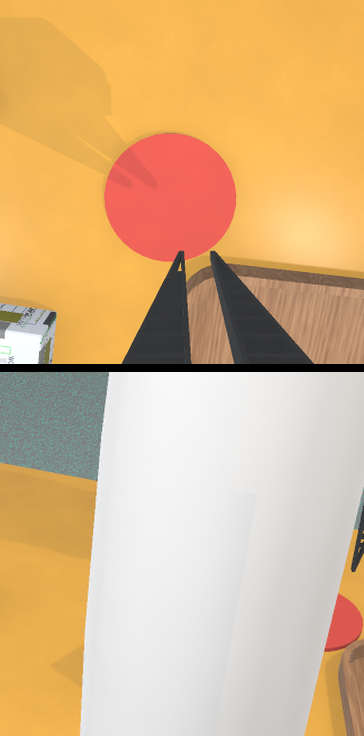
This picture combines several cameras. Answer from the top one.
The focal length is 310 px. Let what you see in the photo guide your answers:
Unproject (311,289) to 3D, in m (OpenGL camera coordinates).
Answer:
(0.087, -0.072, -0.213)

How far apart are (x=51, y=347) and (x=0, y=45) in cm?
21.5

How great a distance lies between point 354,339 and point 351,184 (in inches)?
4.62

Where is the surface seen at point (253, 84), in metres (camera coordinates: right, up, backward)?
(0.046, 0.063, -0.206)

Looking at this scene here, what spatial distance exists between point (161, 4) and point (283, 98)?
0.098 m

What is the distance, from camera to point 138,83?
20.4 centimetres

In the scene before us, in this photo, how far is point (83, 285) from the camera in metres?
0.229

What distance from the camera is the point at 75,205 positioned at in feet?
0.715

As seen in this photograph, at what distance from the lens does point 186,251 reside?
0.221 meters

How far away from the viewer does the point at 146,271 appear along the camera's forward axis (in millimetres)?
228

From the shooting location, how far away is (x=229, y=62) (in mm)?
203

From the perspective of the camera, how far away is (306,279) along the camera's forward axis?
0.718ft

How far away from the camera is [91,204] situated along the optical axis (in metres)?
0.218

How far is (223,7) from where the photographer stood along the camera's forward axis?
7.74 inches

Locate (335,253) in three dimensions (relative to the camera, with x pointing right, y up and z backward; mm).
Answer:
(110, -51, -228)

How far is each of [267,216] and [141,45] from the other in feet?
0.468

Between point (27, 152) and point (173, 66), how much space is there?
11.4 cm
